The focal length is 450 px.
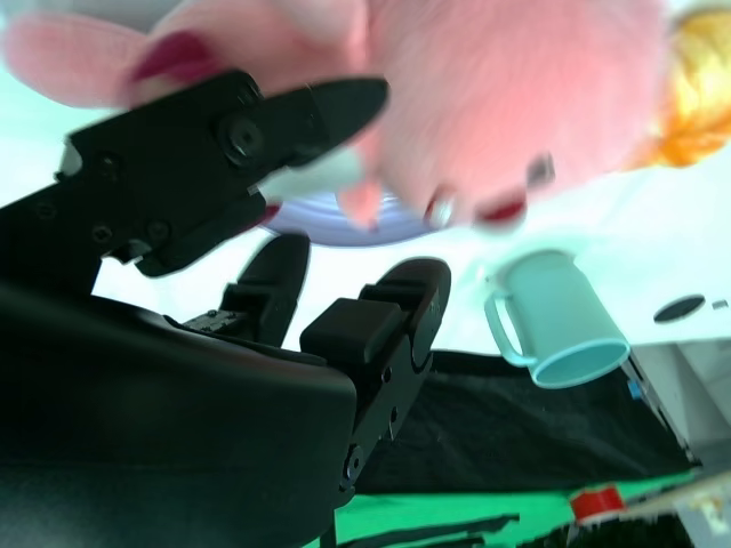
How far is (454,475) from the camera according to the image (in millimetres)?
731

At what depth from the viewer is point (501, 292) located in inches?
15.06

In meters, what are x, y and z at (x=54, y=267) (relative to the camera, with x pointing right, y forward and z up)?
(-0.047, 0.066, 0.001)

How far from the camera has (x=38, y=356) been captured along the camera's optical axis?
0.048 meters

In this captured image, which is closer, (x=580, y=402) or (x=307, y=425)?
(x=307, y=425)

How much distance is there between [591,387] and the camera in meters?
0.854

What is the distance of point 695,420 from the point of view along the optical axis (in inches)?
62.98

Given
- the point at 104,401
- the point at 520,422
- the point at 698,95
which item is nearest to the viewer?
the point at 104,401

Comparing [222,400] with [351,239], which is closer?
[222,400]

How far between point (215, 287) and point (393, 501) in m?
0.490

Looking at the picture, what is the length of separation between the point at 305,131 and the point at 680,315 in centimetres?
59.0

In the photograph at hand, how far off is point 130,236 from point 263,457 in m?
0.041

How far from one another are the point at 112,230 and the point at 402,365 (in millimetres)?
70

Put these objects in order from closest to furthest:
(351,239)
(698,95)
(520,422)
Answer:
(698,95) < (351,239) < (520,422)

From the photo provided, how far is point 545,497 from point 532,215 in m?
0.650

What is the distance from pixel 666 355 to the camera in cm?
167.9

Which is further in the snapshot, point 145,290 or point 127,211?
point 145,290

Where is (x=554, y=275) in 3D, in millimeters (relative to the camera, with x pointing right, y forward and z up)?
(154, 372, 1)

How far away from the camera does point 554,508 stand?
34.82 inches

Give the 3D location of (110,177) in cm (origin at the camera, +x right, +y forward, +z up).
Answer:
(-4.0, 7.0, 1.6)

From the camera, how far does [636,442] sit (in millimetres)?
834

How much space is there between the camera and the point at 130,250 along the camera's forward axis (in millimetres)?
77

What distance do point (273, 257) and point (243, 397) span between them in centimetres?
8.0
